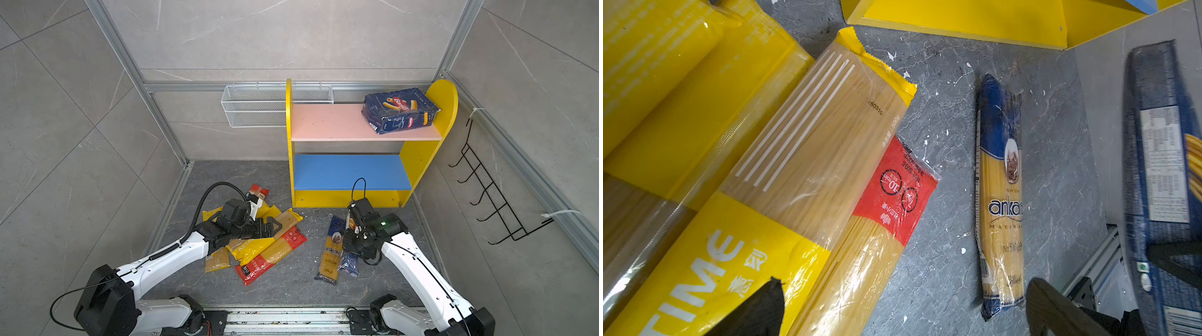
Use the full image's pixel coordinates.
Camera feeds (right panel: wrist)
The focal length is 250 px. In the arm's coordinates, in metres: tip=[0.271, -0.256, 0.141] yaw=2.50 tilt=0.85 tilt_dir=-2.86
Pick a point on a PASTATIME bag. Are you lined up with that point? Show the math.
PASTATIME bag: pixel (707, 274)
Spot straight below the gripper: (829, 257)
Gap right in the picture ≈ -0.064 m
Gap up in the picture ≈ 0.000 m
Picture right, in the arm's axes = (cos(yaw), sin(yaw)) = (cos(2.50), sin(2.50)) = (-0.801, 0.598)
Picture up, in the arm's axes = (-sin(yaw), cos(yaw)) = (-0.598, -0.801)
Move = gap right × picture right + gap up × picture up = -0.064 × (-0.801, 0.598) + 0.000 × (-0.598, -0.801) = (0.051, -0.038) m
New position = tip + move = (0.271, -0.256) + (0.051, -0.038) = (0.322, -0.294) m
Distance to move = √(0.051² + (-0.038)²) = 0.064 m
Lined up (within 0.02 m)? 0.064 ≥ 0.02, so no
